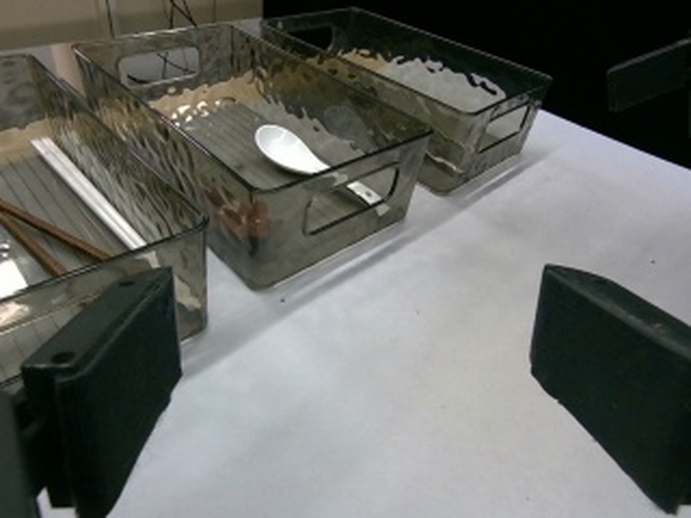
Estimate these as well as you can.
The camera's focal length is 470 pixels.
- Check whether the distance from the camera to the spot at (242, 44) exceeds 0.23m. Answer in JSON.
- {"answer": true}
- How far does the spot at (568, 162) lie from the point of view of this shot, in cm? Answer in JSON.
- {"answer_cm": 49.8}
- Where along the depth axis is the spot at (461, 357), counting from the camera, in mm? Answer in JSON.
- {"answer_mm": 281}
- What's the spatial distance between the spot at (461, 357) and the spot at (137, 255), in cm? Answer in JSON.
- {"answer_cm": 18.8}
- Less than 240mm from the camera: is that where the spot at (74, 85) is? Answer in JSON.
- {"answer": false}
